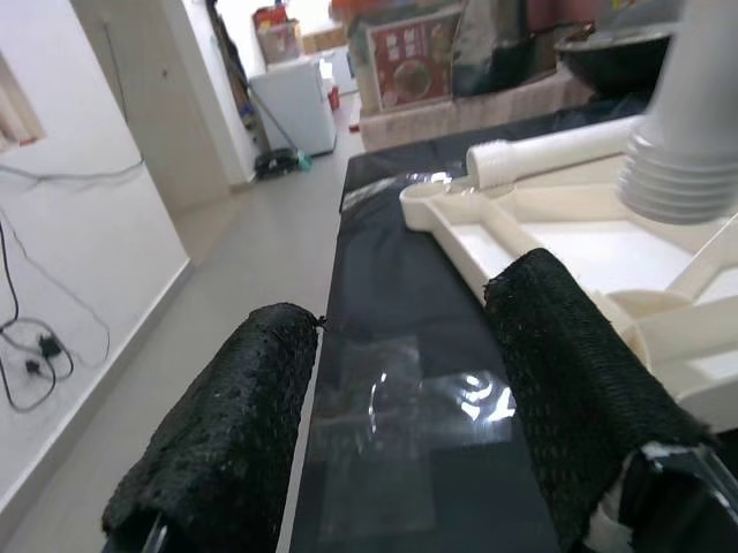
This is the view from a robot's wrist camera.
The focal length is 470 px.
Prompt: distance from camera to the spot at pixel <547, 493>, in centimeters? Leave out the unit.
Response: 7.5

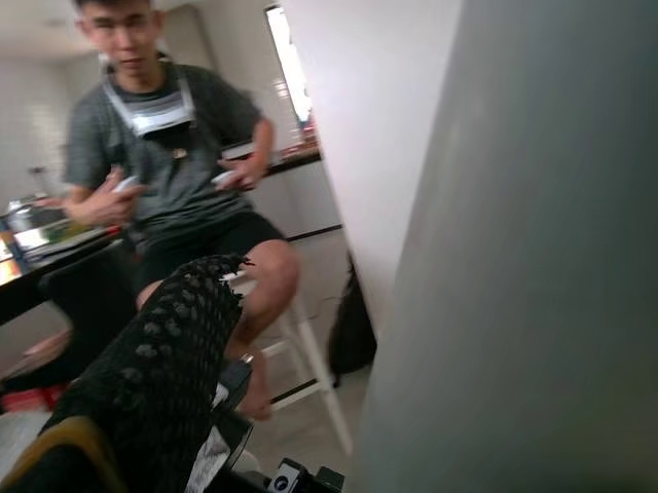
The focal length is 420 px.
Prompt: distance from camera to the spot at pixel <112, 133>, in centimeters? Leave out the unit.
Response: 109.5

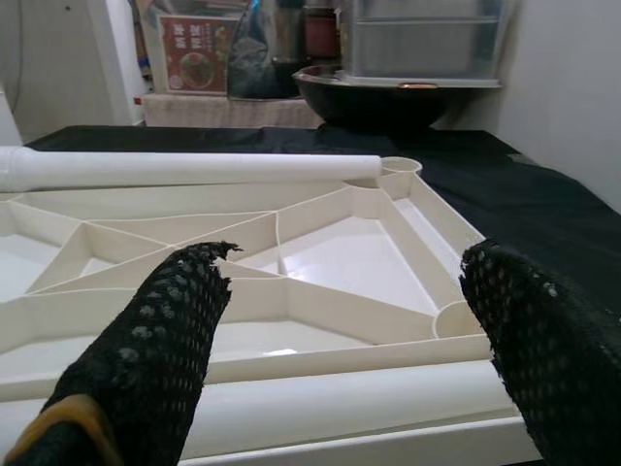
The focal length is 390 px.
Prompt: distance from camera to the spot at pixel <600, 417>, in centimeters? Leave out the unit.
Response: 6.0

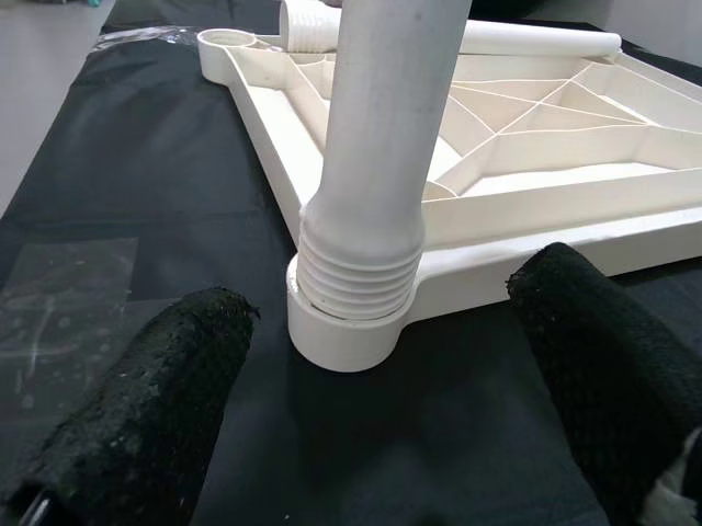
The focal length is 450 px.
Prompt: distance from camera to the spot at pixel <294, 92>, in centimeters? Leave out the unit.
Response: 36.4

